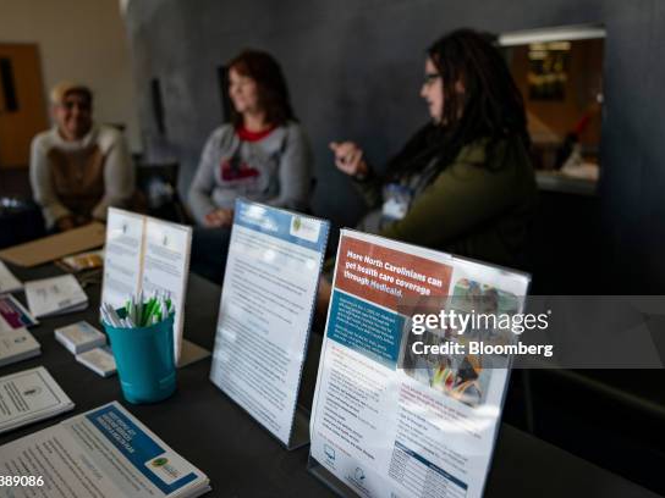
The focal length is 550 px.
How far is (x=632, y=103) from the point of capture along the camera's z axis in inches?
82.7

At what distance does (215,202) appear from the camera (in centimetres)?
273

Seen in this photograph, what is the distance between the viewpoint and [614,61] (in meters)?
2.13

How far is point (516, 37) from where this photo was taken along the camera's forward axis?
2.52 m

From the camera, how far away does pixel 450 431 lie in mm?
609

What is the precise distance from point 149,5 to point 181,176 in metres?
2.18

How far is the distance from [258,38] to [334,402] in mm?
4212

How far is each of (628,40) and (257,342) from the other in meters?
1.93

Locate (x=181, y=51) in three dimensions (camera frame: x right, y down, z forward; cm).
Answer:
(-165, -216, 602)

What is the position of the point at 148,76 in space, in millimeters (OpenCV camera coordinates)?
(-2487, -2338, 7446)

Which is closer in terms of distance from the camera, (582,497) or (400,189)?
(582,497)

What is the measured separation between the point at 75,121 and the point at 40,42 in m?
7.98

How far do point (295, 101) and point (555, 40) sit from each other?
6.98 feet

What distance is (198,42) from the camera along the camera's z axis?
5537 millimetres

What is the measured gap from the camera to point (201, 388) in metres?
1.01

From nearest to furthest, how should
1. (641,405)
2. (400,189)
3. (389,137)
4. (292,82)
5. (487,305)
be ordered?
(487,305) < (641,405) < (400,189) < (389,137) < (292,82)

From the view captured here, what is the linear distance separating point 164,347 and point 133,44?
8.02 metres

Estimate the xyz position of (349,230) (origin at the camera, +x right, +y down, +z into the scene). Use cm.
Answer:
(2, -3, 77)

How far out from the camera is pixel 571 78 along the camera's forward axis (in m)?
3.05

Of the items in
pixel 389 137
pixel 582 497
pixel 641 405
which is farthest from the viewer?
pixel 389 137

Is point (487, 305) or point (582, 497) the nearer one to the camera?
point (487, 305)

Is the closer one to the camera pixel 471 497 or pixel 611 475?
pixel 471 497

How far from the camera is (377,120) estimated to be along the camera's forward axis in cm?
339
